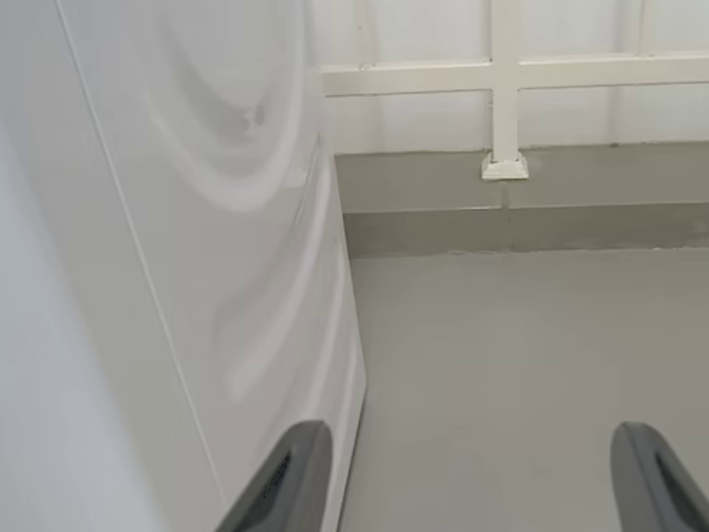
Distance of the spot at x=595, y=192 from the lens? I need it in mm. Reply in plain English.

The range from the camera to the spot at x=595, y=192 is 969mm.

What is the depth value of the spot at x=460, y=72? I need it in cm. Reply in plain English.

From the lens, the spot at x=460, y=72 is about 95cm away.

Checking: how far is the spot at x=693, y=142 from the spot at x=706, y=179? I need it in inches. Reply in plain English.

distance from the spot at x=693, y=142 to the spot at x=706, y=179 is roughly 6in

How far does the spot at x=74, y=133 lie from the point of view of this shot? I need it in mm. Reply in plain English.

The spot at x=74, y=133 sits 244mm from the camera.

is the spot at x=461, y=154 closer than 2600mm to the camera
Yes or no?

Yes

